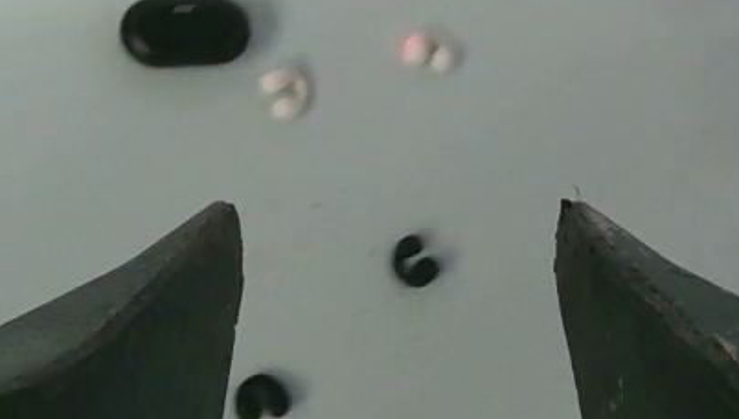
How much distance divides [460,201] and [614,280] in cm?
31.9

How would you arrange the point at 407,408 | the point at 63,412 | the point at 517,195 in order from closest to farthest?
the point at 63,412
the point at 407,408
the point at 517,195

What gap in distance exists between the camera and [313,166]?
422 mm

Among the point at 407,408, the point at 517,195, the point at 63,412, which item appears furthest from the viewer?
the point at 517,195

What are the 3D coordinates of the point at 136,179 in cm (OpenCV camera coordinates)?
(-11.8, -1.6, 41.0)

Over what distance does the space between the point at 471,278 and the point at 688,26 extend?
0.686ft

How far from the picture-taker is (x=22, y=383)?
2.73 inches

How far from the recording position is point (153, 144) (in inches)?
16.32

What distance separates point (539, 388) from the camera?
0.415 meters

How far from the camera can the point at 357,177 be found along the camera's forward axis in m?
0.424

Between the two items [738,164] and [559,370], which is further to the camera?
[738,164]

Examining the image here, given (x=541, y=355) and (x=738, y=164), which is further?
(x=738, y=164)

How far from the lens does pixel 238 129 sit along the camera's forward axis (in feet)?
1.382

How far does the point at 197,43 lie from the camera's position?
405 mm

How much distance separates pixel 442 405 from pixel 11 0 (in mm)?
309

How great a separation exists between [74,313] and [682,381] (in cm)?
6.9

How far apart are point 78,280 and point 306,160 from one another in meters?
0.127

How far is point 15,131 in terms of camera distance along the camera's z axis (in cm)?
40.7

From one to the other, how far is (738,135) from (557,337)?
0.547 feet

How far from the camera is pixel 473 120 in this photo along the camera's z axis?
0.438 metres

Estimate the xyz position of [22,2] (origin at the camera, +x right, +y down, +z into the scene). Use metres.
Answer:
(-0.185, -0.111, 0.419)

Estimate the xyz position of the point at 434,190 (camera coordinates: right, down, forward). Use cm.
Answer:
(3.6, -1.1, 42.8)

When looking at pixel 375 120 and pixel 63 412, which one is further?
pixel 375 120
